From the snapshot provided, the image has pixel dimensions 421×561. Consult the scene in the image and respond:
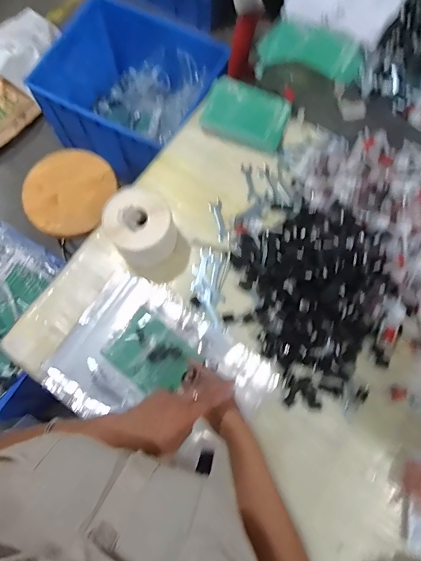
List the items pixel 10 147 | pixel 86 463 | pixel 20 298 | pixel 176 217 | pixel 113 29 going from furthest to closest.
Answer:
1. pixel 10 147
2. pixel 113 29
3. pixel 20 298
4. pixel 176 217
5. pixel 86 463

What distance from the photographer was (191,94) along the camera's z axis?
1480 millimetres

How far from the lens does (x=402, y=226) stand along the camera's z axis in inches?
28.24

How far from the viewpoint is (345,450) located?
691 millimetres

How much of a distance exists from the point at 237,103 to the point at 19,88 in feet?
4.155

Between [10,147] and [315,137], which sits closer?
[315,137]

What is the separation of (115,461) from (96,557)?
3.37 inches

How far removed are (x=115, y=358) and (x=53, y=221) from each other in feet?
1.917

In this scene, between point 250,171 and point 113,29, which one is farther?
point 113,29

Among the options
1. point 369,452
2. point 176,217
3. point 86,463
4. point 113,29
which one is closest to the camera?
point 86,463

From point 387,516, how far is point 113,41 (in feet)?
5.674

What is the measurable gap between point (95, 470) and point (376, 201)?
70.3 centimetres

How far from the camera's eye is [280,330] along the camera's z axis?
728 mm

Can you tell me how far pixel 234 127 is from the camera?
0.860 m

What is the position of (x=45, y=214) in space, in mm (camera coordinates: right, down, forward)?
(-485, -194, 1112)

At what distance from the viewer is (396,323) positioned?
2.364 feet

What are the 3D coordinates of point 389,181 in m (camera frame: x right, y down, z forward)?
(0.366, -0.202, 0.773)

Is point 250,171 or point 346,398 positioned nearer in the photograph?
point 346,398

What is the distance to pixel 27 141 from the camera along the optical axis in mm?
1732

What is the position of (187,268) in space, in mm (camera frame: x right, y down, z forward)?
(-48, -26, 783)

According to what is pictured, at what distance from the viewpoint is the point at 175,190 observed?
2.748 ft

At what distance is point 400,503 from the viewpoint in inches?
26.38

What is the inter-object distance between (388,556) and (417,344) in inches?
14.63
